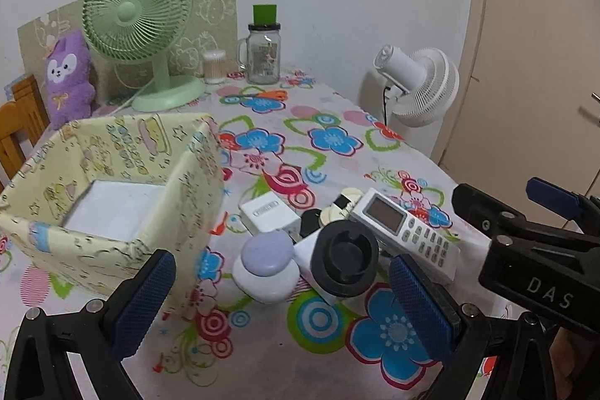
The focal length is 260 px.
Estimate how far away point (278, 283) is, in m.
0.185
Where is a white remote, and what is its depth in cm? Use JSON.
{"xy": [404, 233], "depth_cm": 20.9}
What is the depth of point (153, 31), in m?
0.335
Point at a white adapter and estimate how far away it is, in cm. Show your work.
Location: (268, 214)
Edges: (239, 211), (298, 215)
Apparent size = √((298 - 239)² + (215 - 211)²) = 59 px
True size ≈ 5.5 cm
Depth = focal length × true size / apparent size = 260 × 5.5 / 59 = 24.2 cm
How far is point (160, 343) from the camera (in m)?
0.153
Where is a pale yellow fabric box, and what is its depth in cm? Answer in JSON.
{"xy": [120, 196], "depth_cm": 26.2}
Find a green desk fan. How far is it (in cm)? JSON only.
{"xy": [141, 16], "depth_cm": 30.6}
